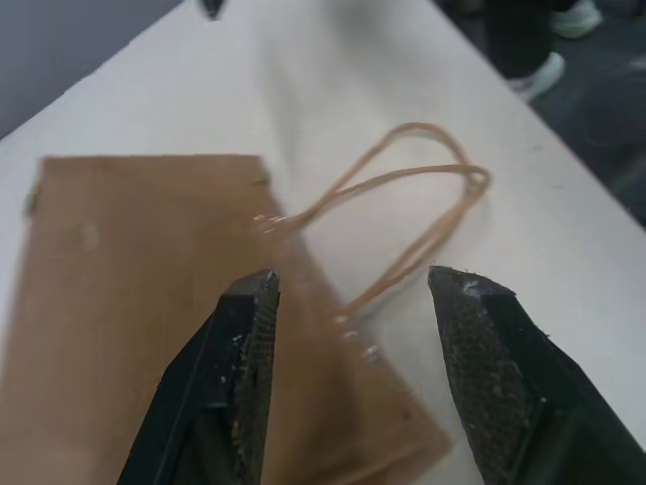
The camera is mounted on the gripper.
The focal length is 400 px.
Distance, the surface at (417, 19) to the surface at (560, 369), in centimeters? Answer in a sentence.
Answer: The distance separating the surface at (417, 19) and the surface at (560, 369) is roughly 24.3 cm.
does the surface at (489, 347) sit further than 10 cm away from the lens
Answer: No
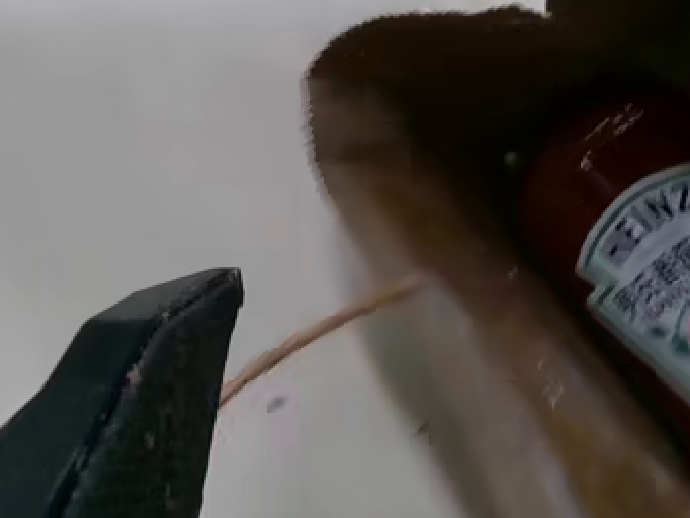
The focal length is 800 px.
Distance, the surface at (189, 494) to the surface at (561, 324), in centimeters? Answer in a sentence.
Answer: The distance separating the surface at (189, 494) and the surface at (561, 324) is roughly 12.0 cm.
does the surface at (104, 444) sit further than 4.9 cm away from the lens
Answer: Yes
